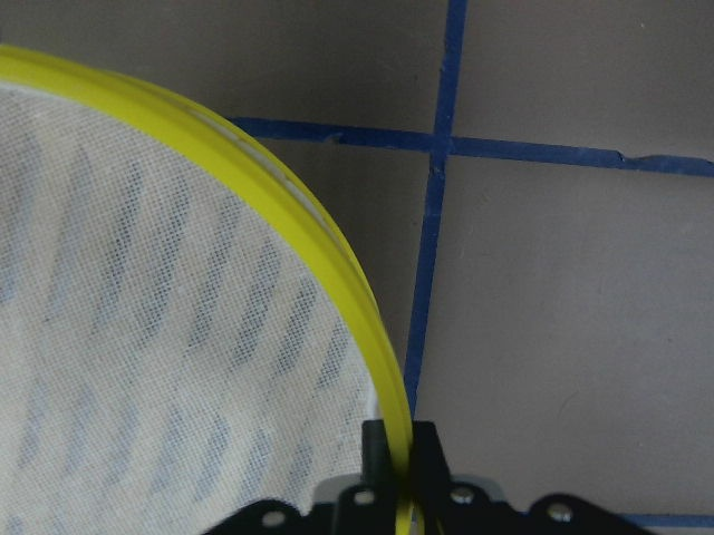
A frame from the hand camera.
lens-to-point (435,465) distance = 5 in
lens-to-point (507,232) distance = 12 in
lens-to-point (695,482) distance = 14 in
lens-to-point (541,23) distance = 11 in
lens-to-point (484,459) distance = 13 in
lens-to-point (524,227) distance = 12 in
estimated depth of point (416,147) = 11 in
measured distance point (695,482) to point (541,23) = 12 in
